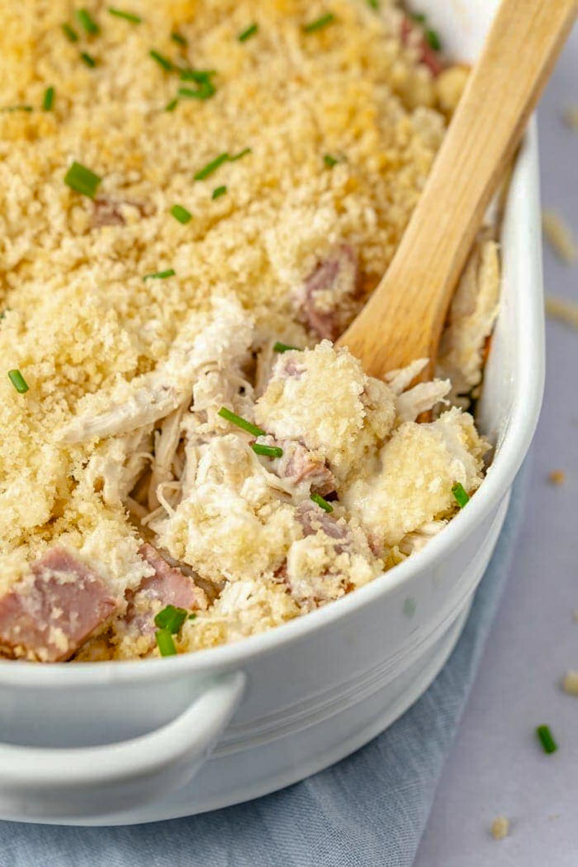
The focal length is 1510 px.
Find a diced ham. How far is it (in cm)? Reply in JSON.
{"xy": [332, 293], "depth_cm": 34.1}
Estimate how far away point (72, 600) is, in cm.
28.3
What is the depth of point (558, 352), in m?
0.412
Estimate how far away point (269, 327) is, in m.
0.336
